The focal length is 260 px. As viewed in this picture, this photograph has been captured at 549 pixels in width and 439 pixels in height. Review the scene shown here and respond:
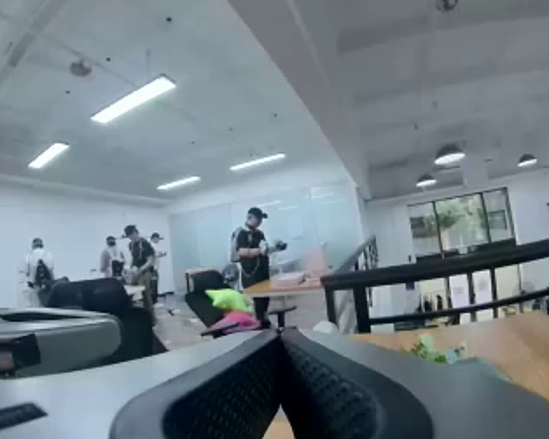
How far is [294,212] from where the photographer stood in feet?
19.100

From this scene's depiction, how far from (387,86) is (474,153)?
360.9 centimetres

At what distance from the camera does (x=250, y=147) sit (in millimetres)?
5826

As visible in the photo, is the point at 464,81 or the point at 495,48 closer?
the point at 495,48

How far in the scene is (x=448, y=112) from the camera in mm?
4564

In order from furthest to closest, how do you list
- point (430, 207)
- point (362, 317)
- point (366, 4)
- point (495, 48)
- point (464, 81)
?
point (430, 207), point (464, 81), point (495, 48), point (366, 4), point (362, 317)

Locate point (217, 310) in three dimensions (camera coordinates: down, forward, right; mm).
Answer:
(684, 1939, -427)

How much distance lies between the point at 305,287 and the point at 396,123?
4.344 metres

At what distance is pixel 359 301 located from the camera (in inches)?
46.50

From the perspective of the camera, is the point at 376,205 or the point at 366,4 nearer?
the point at 366,4

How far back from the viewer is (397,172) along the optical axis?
6.717 metres

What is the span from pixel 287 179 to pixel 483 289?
6.302 m

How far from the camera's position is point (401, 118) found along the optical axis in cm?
482.6

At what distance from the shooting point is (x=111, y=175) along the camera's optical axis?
18.585 feet

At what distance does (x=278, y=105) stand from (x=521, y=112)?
218.64 inches

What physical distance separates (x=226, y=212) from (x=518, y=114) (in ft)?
24.134

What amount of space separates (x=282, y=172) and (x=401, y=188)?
3.328 metres

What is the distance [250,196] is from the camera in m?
6.231

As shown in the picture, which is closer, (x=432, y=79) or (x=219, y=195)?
(x=432, y=79)

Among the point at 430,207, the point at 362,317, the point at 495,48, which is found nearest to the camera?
the point at 362,317

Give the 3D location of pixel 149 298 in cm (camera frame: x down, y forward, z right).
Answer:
(126.4, 397.5, -198.2)

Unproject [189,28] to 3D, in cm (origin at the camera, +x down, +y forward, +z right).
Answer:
(-212.5, 249.8, -98.2)

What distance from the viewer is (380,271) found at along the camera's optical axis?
1.141 m
